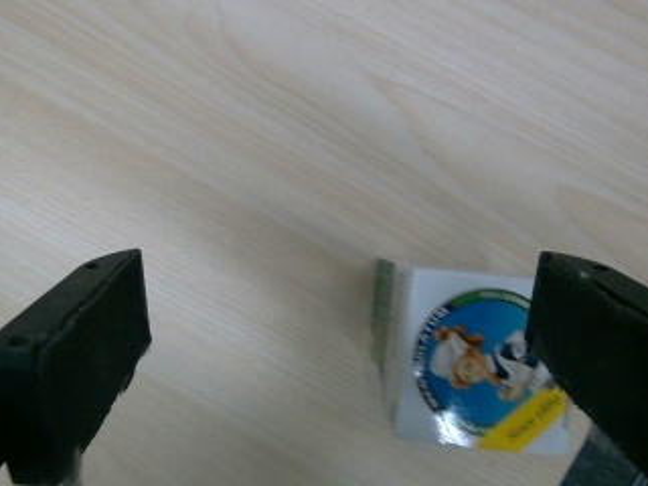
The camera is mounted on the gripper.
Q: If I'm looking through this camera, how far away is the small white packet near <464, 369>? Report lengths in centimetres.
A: 11.9 centimetres from the camera.
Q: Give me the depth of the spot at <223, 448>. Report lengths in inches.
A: Depth: 7.0 inches.
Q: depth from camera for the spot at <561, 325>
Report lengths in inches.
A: The spot at <561, 325> sits about 3.3 inches away.
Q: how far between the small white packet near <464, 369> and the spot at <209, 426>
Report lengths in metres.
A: Roughly 0.110 metres.
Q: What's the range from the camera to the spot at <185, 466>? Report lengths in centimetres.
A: The camera is 17.7 centimetres from the spot at <185, 466>.
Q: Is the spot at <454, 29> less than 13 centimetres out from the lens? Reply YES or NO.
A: NO
